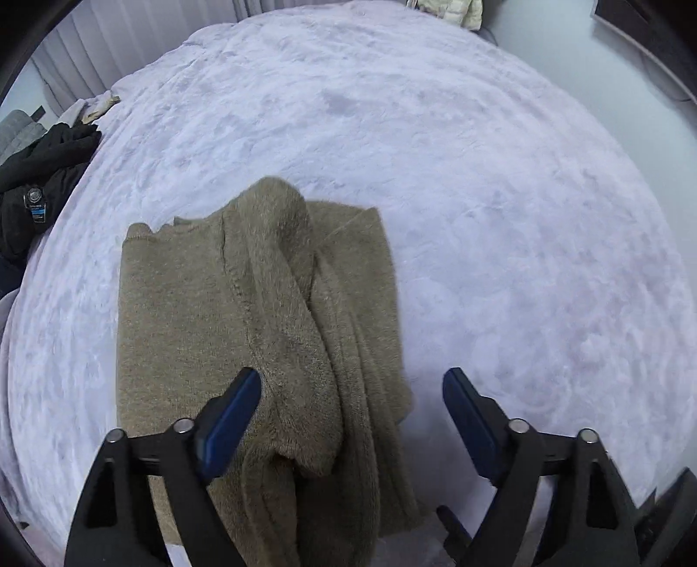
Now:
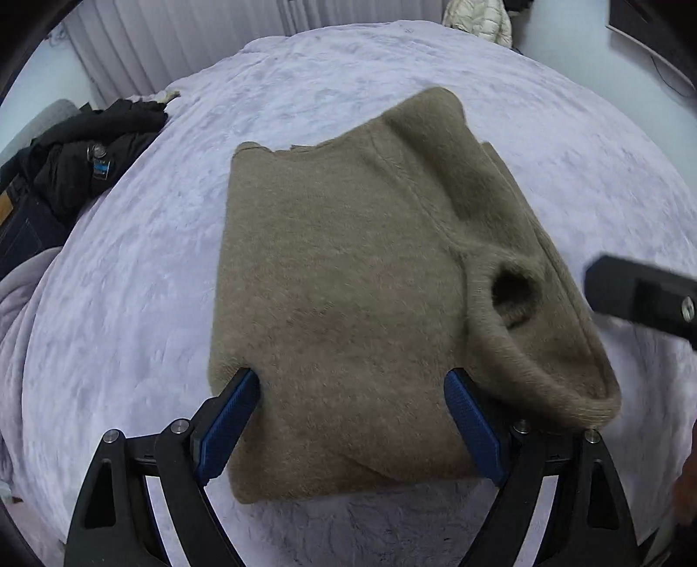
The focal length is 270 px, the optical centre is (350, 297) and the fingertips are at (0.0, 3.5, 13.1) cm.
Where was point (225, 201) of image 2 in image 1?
[119, 290]
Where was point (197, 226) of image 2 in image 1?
[109, 308]
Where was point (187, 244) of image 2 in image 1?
[104, 327]
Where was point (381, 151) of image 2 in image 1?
[227, 252]
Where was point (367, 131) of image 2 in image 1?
[223, 220]
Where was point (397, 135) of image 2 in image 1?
[243, 233]
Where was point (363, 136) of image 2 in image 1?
[218, 226]
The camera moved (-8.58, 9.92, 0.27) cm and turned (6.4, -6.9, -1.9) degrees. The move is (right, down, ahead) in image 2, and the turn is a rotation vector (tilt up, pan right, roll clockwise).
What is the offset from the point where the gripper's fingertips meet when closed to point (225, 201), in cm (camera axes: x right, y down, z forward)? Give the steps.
In image 1: (119, 290)
Lens distortion: large, but it mostly cancels out here
With the camera's turn undone = (119, 290) rotated by (-6.4, 6.9, 1.9) degrees = (170, 313)
Shift in y = 313 - 201 = 112 px
Pixels from centre = 313 - 297 = 16 px
Depth = (focal length · move down - pixels from centre · move ahead) / shift = (270 · 9.92 - 16 · 0.27) / 112 = (2678.4 - 4.32) / 112 = 2674.08 / 112 = 23.9 cm
Right of the camera ≈ -12.7 cm
Down from the camera ≈ -9.7 cm
From the fingertips = (right, down, depth) - fingertips = (-12.7, -9.7, 23.9) - (0.0, 3.5, 13.1) = (-12.7, -13.2, 10.8) cm
Is that point where the fingertips would close? no
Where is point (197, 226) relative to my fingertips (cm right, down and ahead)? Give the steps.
In image 1: (109, 308)
Lens distortion: too large to triangulate
Estimated depth ≈ 23.0 cm
Right of the camera ≈ -15.1 cm
Down from the camera ≈ -7.1 cm
From the fingertips = (right, down, depth) - fingertips = (-15.1, -7.1, 23.0) - (0.0, 3.5, 13.1) = (-15.1, -10.6, 9.9) cm
Is that point where the fingertips would close? no
